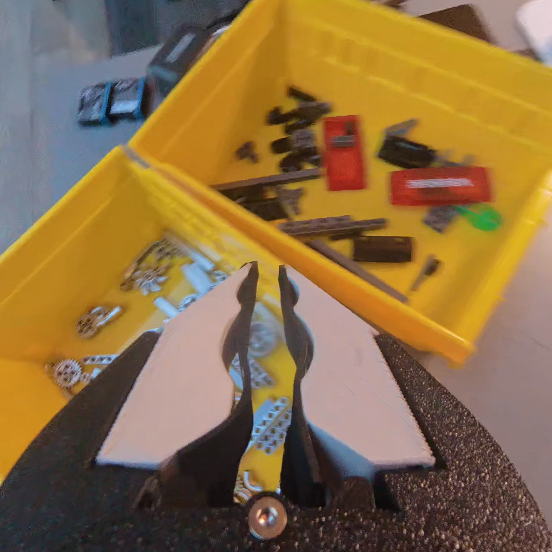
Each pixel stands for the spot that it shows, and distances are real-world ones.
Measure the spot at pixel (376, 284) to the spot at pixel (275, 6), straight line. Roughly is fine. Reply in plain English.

Straight-line distance, the spot at pixel (376, 284) to the spot at pixel (275, 6): 27 cm.

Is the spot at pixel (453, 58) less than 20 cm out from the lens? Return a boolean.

false

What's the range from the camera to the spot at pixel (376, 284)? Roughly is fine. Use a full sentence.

The distance from the camera to the spot at pixel (376, 284) comes out to 30 cm.

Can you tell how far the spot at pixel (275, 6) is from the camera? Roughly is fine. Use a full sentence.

The spot at pixel (275, 6) has a depth from the camera of 33 cm.

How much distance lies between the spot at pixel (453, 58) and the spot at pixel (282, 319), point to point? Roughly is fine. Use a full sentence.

In the real scene, the spot at pixel (453, 58) and the spot at pixel (282, 319) are separated by 25 cm, point to point.

